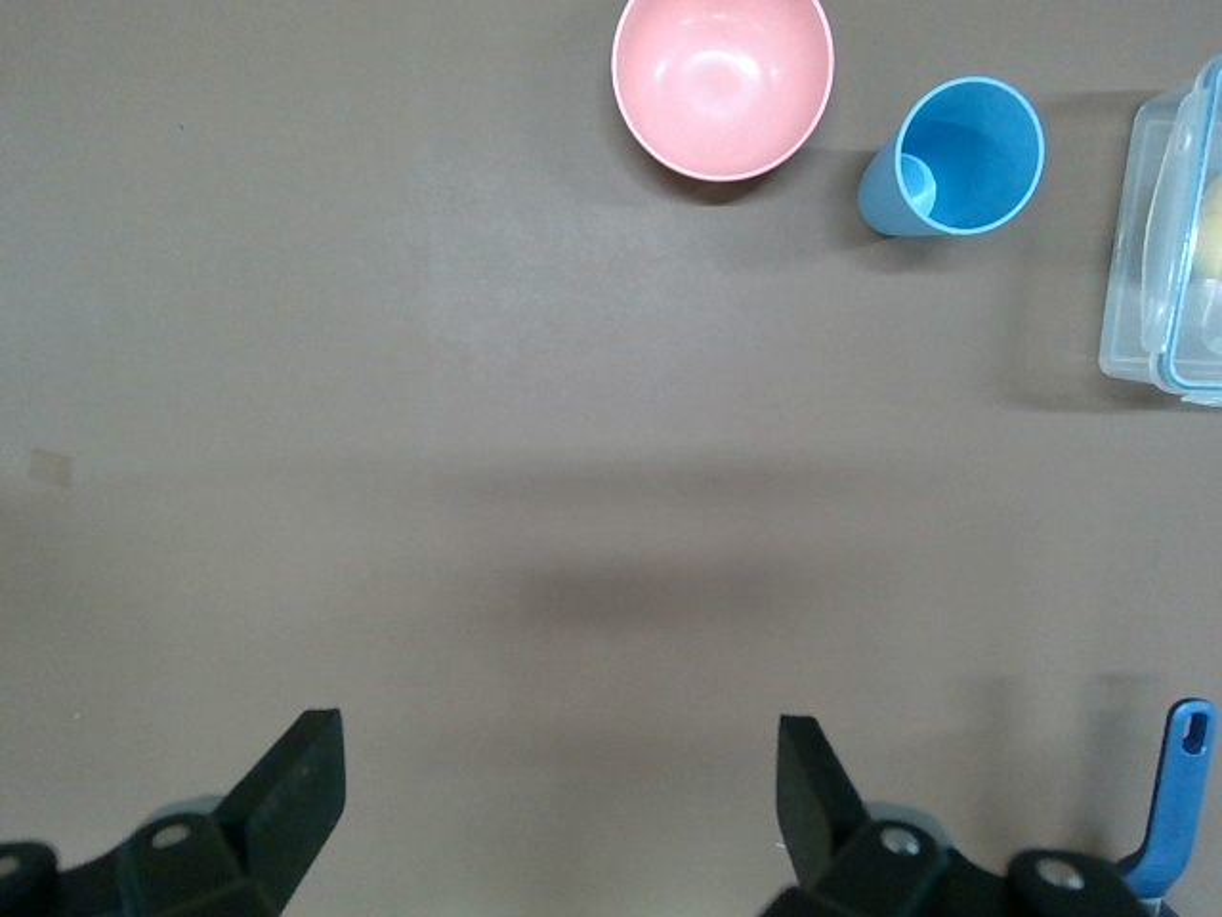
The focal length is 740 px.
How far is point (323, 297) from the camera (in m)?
0.519
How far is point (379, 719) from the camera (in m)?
0.569
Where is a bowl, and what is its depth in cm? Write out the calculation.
Location: (722, 81)
Endpoints: (615, 90), (829, 90)
Size in pixels = 829 - 615 = 214 px
Real size ≈ 13.2 cm
Depth = focal length · real size / size in pixels = 740 · 13.2 / 214 = 45.6 cm
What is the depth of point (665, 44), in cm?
47.4
